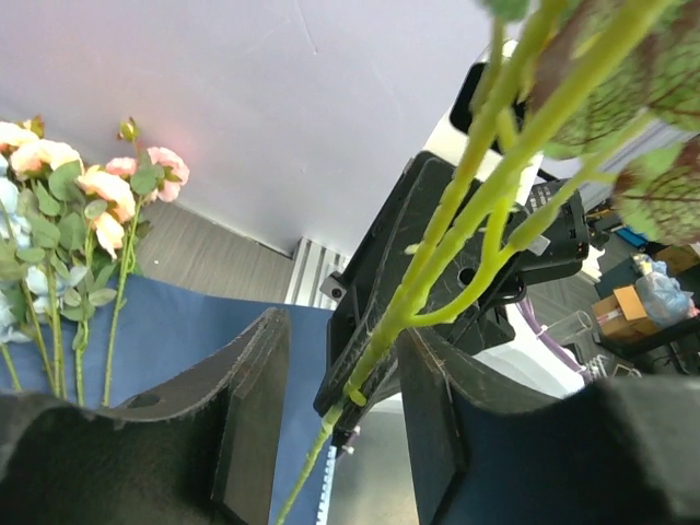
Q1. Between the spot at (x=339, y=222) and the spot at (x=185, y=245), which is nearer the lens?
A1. The spot at (x=185, y=245).

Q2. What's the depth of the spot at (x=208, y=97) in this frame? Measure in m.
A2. 0.591 m.

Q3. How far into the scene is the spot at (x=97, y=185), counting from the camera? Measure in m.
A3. 0.518 m.

